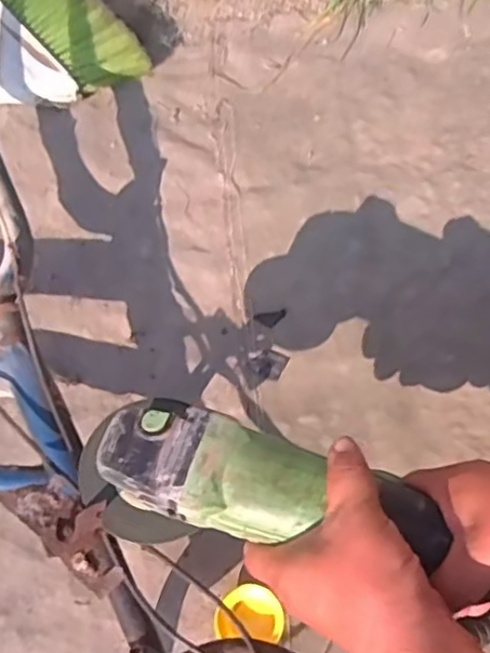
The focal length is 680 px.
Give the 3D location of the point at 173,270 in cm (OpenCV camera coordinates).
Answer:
(-7.3, -5.6, 71.7)

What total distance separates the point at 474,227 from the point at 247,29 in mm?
402

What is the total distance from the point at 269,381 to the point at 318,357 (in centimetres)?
5.2

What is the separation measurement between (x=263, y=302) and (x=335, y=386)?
0.388ft

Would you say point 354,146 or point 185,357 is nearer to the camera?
point 185,357

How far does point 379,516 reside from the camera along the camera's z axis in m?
0.360

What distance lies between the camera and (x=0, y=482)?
0.527 m

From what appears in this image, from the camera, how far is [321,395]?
2.062 ft

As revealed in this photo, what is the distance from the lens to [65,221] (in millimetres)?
761

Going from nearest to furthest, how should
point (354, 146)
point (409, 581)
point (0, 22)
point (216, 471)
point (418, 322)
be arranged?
point (409, 581) < point (216, 471) < point (418, 322) < point (354, 146) < point (0, 22)

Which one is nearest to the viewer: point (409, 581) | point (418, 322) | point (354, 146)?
point (409, 581)

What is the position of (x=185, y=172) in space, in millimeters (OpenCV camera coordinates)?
(-64, -169, 776)

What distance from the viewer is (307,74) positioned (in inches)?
32.25

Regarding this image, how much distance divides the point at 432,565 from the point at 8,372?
0.359 m

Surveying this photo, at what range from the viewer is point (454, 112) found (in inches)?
30.03

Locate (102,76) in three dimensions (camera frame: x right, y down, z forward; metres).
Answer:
(-0.162, -0.284, 0.817)

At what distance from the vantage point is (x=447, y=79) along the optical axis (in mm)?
792

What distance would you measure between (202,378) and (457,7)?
572 mm

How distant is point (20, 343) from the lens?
0.561 meters

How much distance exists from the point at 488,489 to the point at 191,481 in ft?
0.554

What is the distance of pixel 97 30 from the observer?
0.832m

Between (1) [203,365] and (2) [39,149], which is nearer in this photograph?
(1) [203,365]
